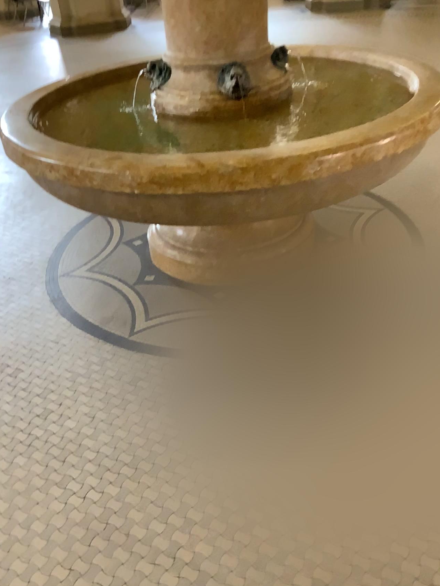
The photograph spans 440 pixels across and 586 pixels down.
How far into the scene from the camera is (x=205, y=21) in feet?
7.29

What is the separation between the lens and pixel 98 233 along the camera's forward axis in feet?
10.5

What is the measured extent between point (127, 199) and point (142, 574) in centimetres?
119

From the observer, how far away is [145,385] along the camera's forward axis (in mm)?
2105

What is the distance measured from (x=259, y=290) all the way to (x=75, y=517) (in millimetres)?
1348

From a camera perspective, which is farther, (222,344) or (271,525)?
(222,344)

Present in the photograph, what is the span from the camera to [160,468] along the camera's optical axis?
176 cm

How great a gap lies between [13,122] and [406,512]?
2134 mm

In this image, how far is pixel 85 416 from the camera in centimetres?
198

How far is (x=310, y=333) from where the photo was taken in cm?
228

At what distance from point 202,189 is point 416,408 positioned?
1048 millimetres

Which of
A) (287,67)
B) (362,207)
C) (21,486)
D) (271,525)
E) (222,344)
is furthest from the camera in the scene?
(362,207)

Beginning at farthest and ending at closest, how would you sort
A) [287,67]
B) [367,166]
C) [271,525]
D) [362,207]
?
[362,207]
[287,67]
[367,166]
[271,525]

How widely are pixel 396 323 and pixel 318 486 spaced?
896 mm

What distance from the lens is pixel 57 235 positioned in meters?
3.25

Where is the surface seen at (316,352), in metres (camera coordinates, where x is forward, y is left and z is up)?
(2.19, -0.38, -0.24)

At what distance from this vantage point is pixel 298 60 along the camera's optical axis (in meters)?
3.09

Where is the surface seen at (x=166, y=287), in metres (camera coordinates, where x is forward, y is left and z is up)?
(2.68, 0.26, 0.03)

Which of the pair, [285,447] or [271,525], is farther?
[285,447]

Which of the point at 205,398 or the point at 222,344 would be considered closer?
the point at 205,398

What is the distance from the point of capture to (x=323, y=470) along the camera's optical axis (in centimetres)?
170

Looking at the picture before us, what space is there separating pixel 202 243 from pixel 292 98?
789 millimetres

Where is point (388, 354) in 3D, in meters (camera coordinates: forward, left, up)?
(2.13, -0.66, -0.24)
